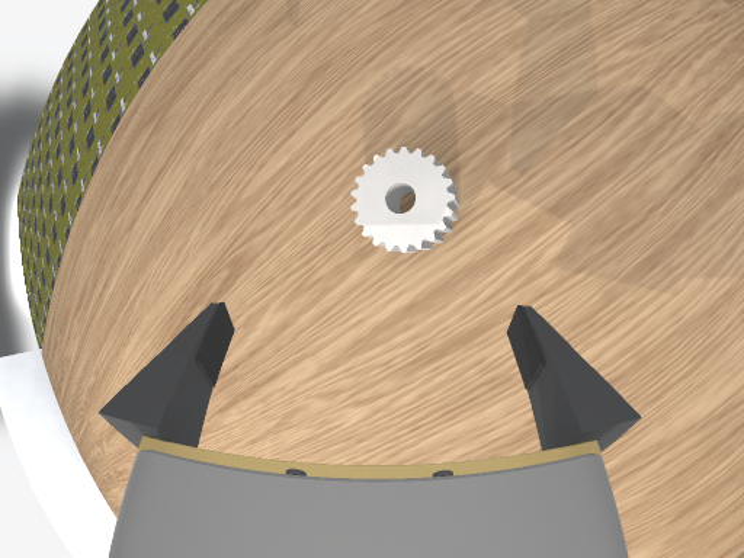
My fingers vs the gear: how far apart, left to right?

right by 0.9 centimetres

Is it a move to the right to line the TCP up with the spot at pixel (214, 153)?
[a] No
[b] Yes

a

I need to know whether the spot at pixel (480, 273) is less than 5 centimetres from the hand's fingertips.
[a] Yes
[b] No

b

Determine the axial distance between the fingertips and the gear.
[a] 3.0 centimetres
[b] 5.9 centimetres

b

Tell me if the spot at pixel (612, 253) is further right than the fingers.
[a] Yes
[b] No

a

Looking down the gripper's axis, how far ahead of the tips is the spot at pixel (612, 253)?
[a] 2.7 centimetres
[b] 1.7 centimetres

a

What is the remaining forward travel for the fingers to reach the spot at pixel (214, 153)?
[a] 14.0 centimetres
[b] 7.3 centimetres

a

